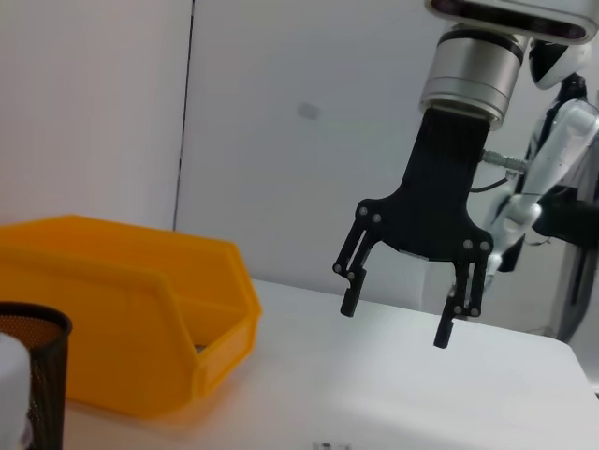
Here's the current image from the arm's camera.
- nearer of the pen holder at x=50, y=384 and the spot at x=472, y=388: pen holder at x=50, y=384
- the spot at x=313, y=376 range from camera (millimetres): 547
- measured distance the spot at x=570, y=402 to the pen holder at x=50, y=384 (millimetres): 481
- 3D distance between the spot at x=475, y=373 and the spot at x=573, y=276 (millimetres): 1556
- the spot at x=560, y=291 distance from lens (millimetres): 2070
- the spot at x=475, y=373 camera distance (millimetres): 604
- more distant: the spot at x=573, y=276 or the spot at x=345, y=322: spot at x=573, y=276
